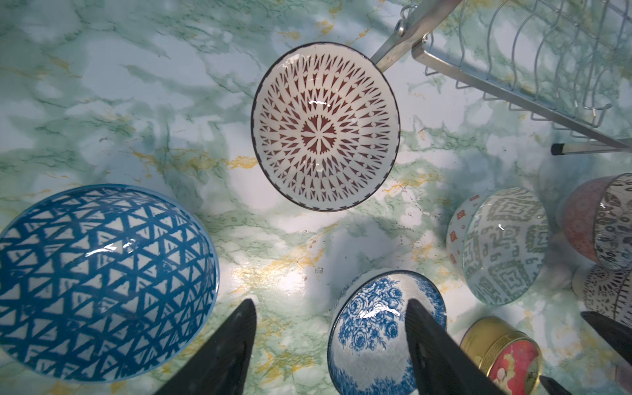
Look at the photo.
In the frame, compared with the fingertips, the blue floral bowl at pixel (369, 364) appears lower.
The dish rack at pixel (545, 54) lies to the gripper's right.
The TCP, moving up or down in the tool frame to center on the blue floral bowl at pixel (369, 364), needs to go 16.8 cm down.
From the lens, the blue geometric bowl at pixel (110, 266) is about 17.1 cm away.
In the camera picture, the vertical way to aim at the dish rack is up.
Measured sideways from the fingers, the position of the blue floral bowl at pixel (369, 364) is 4.5 cm right.
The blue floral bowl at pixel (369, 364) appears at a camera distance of 22.8 cm.
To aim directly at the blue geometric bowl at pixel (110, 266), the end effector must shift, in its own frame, down.
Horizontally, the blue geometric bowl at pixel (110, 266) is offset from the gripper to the left.
